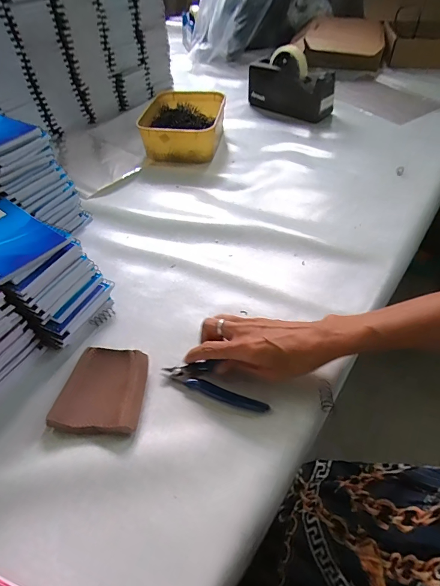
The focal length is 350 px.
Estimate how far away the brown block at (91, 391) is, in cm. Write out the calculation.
Edges: (48, 412), (141, 412)
True size ~ 9.7 cm
Apparent size = 141 - 48 = 93 px
Distance from the camera = focal length * true size / apparent size = 350 * 9.7 / 93 = 36.5 cm
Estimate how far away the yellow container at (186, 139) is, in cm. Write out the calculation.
Edges: (137, 127), (223, 127)
True size ~ 18.5 cm
Apparent size = 223 - 137 = 86 px
Distance from the camera = focal length * true size / apparent size = 350 * 18.5 / 86 = 75.3 cm
